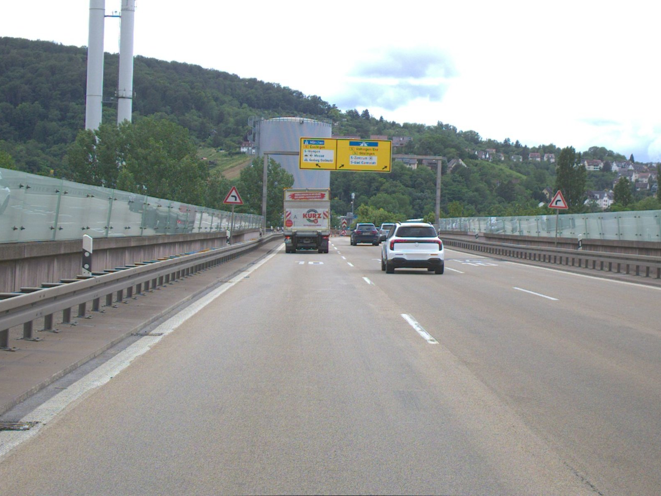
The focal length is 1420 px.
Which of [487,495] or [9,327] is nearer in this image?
[487,495]

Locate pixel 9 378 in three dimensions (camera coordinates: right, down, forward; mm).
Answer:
(-2989, 1204, 13184)

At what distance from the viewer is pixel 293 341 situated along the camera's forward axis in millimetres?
18896

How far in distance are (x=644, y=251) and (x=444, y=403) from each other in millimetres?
37368

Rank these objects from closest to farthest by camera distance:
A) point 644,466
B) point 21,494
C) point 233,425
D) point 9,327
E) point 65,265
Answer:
point 21,494, point 644,466, point 233,425, point 9,327, point 65,265

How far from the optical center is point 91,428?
1060cm

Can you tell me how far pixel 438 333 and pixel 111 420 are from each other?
9.76 m

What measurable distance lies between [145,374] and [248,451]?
5065 mm

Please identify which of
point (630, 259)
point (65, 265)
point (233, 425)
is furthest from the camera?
point (630, 259)

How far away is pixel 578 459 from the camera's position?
371 inches

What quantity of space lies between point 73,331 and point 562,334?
695 cm

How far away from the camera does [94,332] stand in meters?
18.7

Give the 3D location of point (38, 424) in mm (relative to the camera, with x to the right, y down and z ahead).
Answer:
(-2240, 1342, 10849)

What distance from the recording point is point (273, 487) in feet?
27.4

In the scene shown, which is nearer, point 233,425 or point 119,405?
point 233,425

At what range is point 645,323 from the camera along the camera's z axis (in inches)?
922

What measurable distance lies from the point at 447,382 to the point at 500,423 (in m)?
3.07

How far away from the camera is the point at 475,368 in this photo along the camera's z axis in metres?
15.5

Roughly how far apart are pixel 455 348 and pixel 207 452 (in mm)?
8950

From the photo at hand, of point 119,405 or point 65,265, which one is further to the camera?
point 65,265

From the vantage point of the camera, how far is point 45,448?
379 inches

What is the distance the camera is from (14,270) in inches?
764

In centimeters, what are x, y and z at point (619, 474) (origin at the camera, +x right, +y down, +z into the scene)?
(180, 141, 885)
